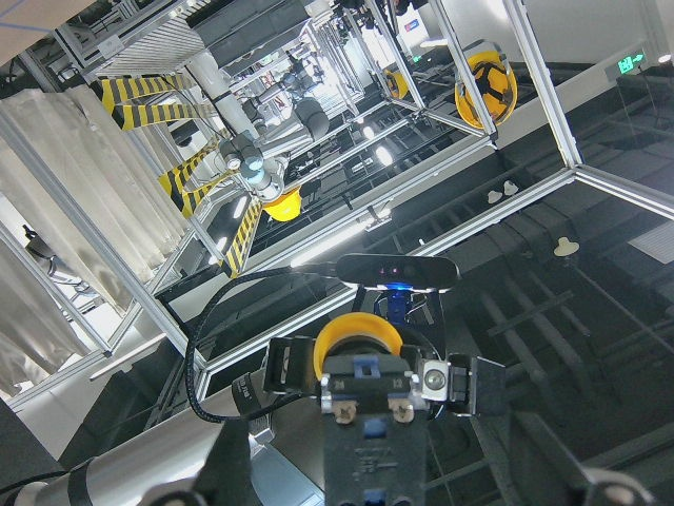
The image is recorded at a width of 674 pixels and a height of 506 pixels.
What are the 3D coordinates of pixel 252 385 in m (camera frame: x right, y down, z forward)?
(-0.096, 0.143, 0.536)

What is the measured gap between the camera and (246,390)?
0.53 m

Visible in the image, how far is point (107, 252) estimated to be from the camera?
1.33 meters

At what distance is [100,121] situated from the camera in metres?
2.93

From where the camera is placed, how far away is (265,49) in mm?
1928

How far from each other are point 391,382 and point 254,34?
183.1 cm

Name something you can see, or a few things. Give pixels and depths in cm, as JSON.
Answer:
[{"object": "button", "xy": [368, 392], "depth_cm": 22.6}]

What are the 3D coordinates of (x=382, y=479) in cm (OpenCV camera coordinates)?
(1.9, 10.0, 21.7)

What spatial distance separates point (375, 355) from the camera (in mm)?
243

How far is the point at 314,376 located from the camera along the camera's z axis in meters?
0.25

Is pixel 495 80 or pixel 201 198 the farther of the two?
pixel 201 198

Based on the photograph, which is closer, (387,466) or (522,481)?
(522,481)

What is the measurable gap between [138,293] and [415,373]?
51.61 inches

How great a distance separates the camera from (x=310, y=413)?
0.41 meters

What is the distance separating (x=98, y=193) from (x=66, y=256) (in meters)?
0.58

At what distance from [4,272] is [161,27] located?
116.3cm

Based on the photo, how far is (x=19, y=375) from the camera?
83.48 inches

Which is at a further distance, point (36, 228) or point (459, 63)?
point (36, 228)
